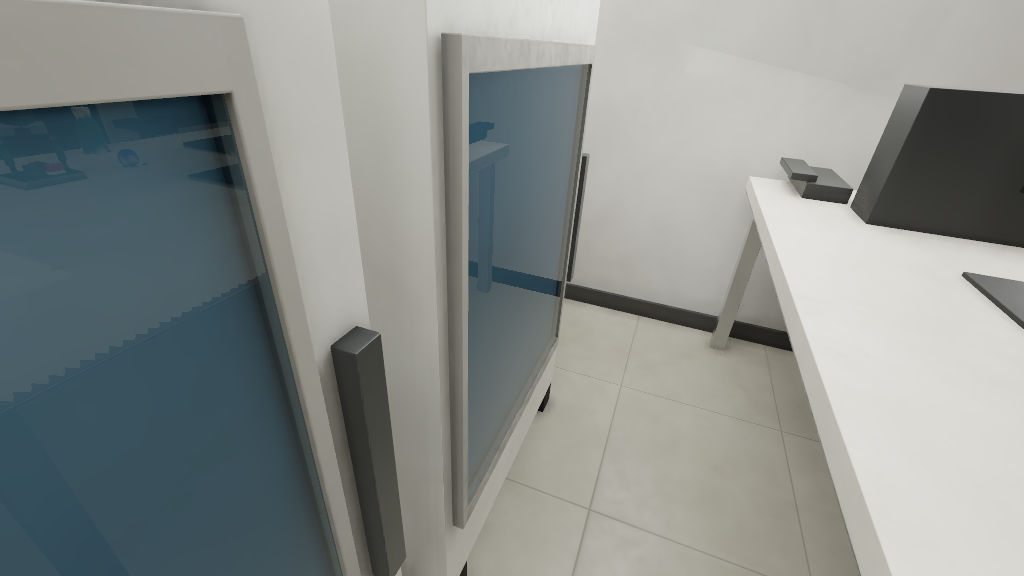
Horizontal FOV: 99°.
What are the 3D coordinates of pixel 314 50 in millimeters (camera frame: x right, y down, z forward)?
(-149, -179, 330)

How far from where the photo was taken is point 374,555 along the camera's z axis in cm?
58.7

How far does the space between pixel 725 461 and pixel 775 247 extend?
79.6 cm

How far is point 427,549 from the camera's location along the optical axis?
0.94 m

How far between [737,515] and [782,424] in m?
0.52

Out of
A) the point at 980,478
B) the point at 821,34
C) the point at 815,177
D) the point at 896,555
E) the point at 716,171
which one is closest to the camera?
the point at 896,555

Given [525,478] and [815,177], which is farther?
[815,177]

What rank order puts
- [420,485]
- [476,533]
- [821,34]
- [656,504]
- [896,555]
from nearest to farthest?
[896,555] < [420,485] < [476,533] < [656,504] < [821,34]

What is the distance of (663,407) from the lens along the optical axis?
1716mm

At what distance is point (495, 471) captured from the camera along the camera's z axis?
3.803 ft

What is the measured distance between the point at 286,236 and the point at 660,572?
1.30 meters

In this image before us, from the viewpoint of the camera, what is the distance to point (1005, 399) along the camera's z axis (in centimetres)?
65.1

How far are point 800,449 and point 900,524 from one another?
1.31 meters

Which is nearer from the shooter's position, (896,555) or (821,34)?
(896,555)

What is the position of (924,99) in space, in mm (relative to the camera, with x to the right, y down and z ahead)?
(1093, -499, 1160)

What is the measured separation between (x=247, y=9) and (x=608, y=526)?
4.593 feet

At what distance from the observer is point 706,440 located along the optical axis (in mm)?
1580

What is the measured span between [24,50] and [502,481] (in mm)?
1284

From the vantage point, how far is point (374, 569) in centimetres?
60.7

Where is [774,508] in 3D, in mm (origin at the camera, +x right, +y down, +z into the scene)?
(813, 683, 1355)

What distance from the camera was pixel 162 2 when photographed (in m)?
0.23

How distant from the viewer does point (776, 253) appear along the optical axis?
3.604 ft

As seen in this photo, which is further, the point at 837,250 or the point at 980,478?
the point at 837,250
